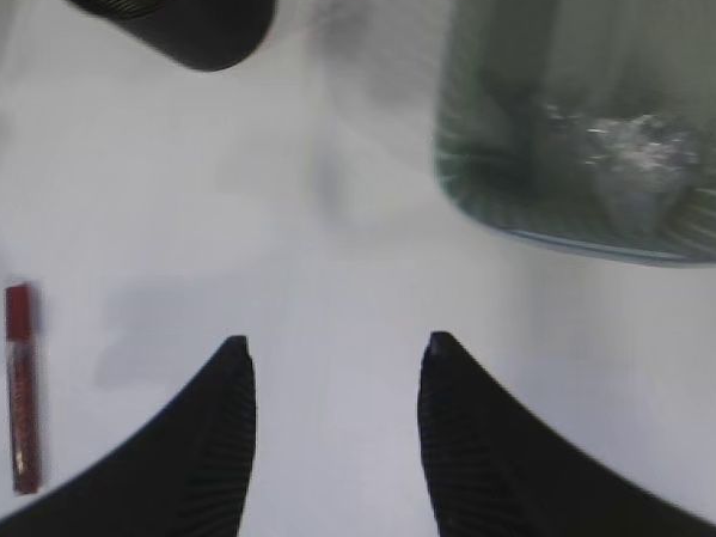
### How far is the pen holder located at (195, 4) in front of your fingers, counting only the gripper's forward direction (mm)? Tell me briefly.
About 189 mm, forward only.

### How much does the wrist need to advance for the fingertips to be even with the colored glue located at (22, 386) (mm)? Tell me briefly.
201 mm forward.

### How far do I need to slide sideways to line up with the pen holder located at (195, 4) (mm)? Tell me briefly.
That's 59 mm left.

### The colored glue located at (22, 386), relative to the gripper: left side or right side? Tell me briefly.
Left, judging by the image.

